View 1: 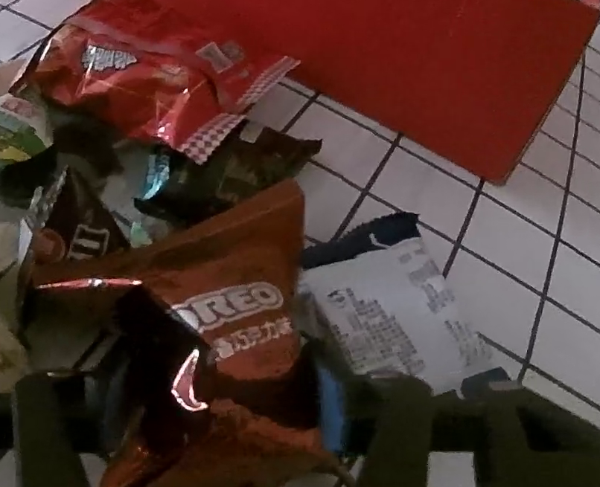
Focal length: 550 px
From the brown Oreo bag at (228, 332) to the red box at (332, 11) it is 167mm.
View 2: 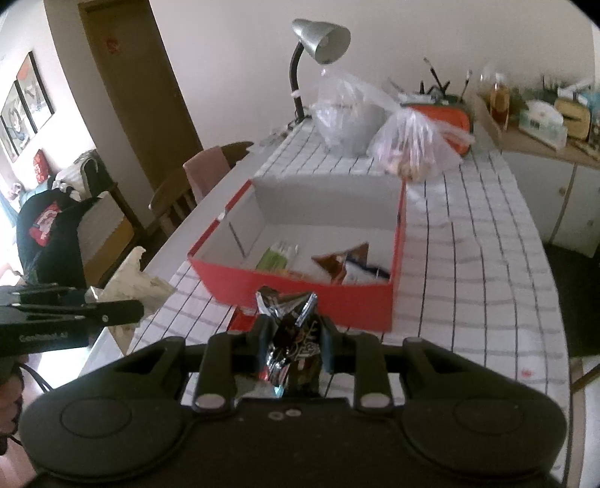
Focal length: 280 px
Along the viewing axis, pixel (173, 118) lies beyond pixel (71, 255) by 875mm.
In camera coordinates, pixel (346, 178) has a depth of 433mm.
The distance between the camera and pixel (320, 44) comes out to 583mm.
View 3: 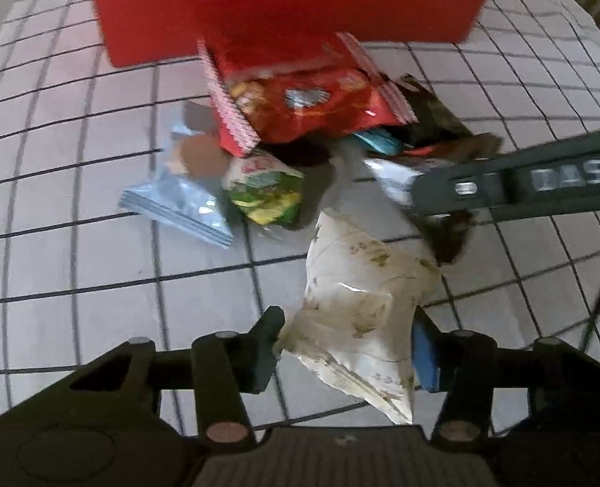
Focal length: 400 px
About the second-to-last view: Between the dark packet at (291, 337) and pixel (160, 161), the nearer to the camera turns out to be the dark packet at (291, 337).
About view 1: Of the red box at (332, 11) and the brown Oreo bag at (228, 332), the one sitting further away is the red box.
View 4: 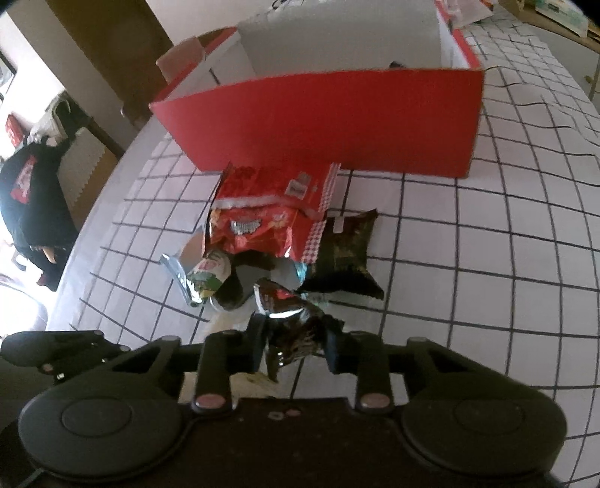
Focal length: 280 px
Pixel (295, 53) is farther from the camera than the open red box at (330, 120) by 132mm.
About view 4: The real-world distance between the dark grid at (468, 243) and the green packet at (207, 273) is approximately 198mm.
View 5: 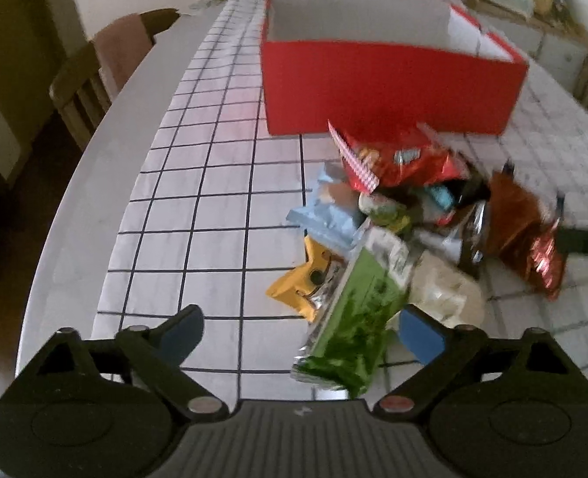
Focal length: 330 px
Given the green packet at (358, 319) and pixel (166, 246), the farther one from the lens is pixel (166, 246).
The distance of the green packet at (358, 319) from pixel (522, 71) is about 301mm.
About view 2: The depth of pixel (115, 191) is 1720mm.
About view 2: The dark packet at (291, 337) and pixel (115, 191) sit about 2137mm from each other.
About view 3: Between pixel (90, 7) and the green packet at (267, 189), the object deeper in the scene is pixel (90, 7).
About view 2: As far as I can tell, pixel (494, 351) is 273mm from the camera.
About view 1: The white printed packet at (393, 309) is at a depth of 192mm.
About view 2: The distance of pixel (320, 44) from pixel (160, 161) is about 2009mm.
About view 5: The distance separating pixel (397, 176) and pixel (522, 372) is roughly 207mm.
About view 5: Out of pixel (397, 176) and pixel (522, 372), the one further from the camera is pixel (397, 176).
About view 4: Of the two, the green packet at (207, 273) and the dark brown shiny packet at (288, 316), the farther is the green packet.
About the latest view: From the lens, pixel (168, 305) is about 227mm away.
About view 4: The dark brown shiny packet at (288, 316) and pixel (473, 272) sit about 138mm from each other.
